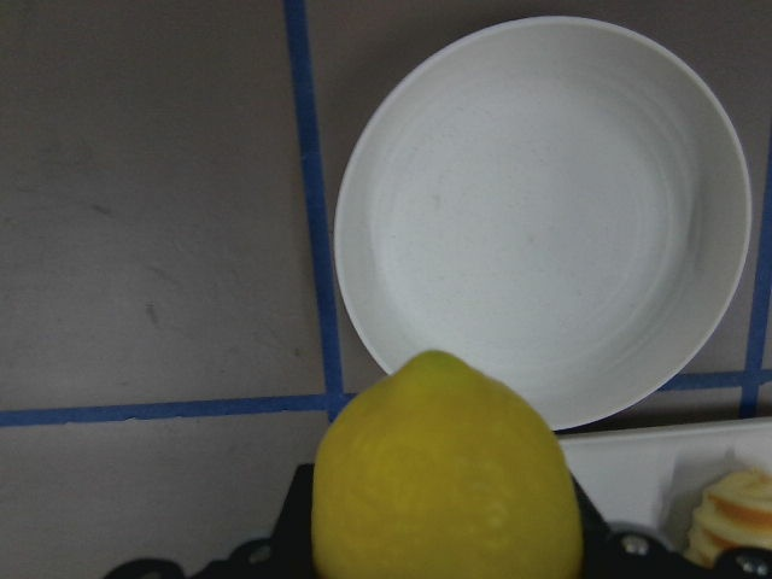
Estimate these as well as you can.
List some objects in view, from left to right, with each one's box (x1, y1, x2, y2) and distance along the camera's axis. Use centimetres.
- white bowl: [334, 17, 750, 429], 28.4 cm
- white rectangular tray: [561, 419, 772, 549], 32.7 cm

